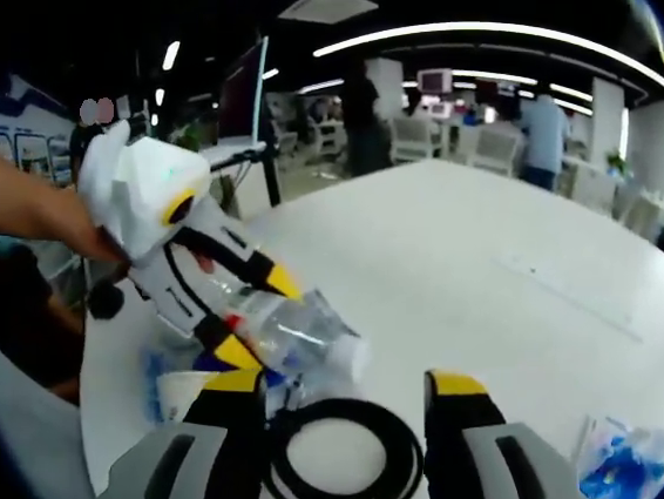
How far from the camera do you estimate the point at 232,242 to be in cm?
19.1

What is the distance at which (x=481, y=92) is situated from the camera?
7.269 feet

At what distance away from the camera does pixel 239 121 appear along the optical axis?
49.9 centimetres

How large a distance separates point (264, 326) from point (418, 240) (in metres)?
0.287

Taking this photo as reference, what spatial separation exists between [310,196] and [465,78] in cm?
515.3

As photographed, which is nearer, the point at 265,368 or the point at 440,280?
the point at 265,368

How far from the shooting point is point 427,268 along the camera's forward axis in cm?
31.1

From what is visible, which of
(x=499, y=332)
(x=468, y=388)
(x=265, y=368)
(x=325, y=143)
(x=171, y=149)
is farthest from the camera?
(x=325, y=143)

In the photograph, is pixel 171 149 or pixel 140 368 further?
pixel 140 368

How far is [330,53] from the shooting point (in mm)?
4088

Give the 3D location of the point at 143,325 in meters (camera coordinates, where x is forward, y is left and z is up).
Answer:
(0.255, 0.258, -0.099)

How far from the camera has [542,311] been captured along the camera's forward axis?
0.692 feet

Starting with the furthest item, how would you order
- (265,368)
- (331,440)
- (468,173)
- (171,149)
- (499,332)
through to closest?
(468,173) → (499,332) → (265,368) → (331,440) → (171,149)

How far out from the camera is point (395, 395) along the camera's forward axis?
0.563ft

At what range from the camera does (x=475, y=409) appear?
0.216 ft

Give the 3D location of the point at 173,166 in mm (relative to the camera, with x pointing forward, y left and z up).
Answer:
(110, 87, 47)

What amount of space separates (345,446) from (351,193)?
532 mm

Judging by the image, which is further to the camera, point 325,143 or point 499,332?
point 325,143

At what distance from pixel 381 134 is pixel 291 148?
2030 millimetres

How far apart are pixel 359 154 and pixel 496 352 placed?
306.0cm

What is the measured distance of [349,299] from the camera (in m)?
0.276

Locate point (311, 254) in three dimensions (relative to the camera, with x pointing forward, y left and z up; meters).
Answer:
(0.369, 0.030, -0.007)

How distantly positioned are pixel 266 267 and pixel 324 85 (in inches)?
216.85
